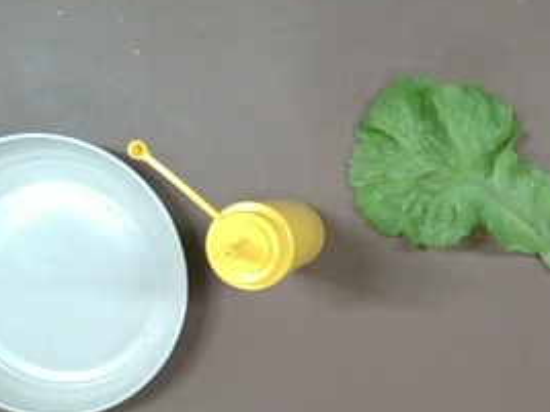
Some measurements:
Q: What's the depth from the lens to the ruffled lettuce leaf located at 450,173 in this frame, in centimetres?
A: About 54.3 cm
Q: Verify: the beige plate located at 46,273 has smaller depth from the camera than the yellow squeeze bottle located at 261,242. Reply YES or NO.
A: NO
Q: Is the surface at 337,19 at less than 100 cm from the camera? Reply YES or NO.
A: YES
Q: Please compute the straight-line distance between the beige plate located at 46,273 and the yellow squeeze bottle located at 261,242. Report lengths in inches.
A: About 9.4 in
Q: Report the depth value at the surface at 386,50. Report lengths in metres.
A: About 0.564 m
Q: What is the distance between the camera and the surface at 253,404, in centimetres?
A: About 58.3 cm
